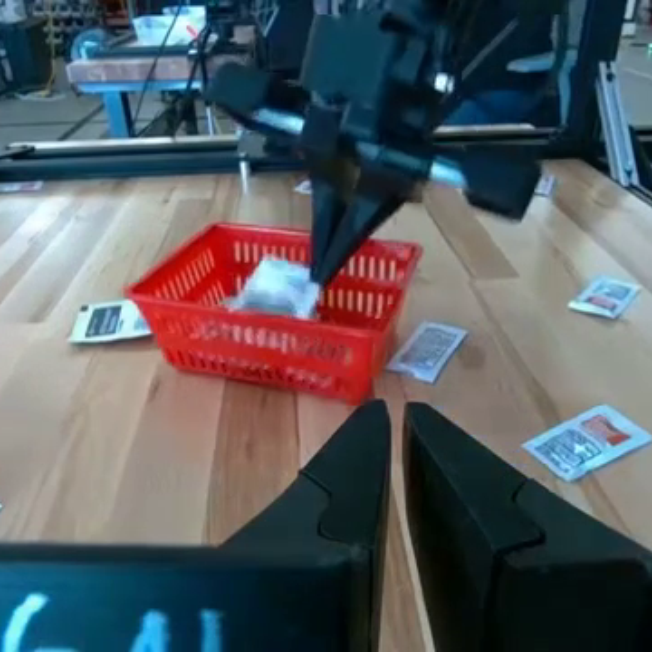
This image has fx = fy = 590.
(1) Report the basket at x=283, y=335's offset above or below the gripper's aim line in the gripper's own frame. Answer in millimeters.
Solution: Down by 56 mm
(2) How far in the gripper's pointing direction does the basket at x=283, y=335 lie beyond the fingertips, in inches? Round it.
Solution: 8 in
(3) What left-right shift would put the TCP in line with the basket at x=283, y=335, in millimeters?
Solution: Left by 48 mm
